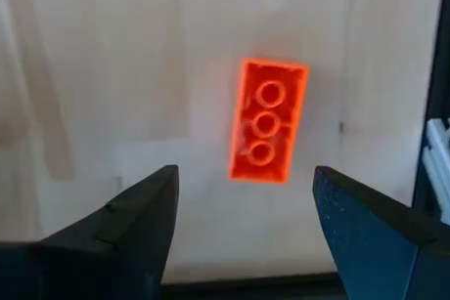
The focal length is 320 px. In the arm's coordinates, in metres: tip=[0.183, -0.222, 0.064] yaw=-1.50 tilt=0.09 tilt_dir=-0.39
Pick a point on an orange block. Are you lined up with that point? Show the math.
Orange block: pixel (270, 100)
Going straight down, the gripper lands at: (237, 127)
Gap right in the image: about 0.018 m
Gap up in the image: about 0.016 m
Image right, in the arm's axes = (cos(yaw), sin(yaw)) = (cos(-1.50), sin(-1.50)) = (0.071, -0.997)
Image up, in the arm's axes = (-sin(yaw), cos(yaw)) = (0.997, 0.071)
Move = gap right * image right + gap up * image up = 0.018 * (0.071, -0.997) + 0.016 * (0.997, 0.071) = (0.017, -0.017) m
Goal = tip + move = (0.183, -0.222) + (0.017, -0.017) = (0.200, -0.239) m
Distance to move = sqrt(0.017^2 + (-0.017)^2) = 0.024 m
Lined up (within 0.02 m)? 0.024 >= 0.02, so no
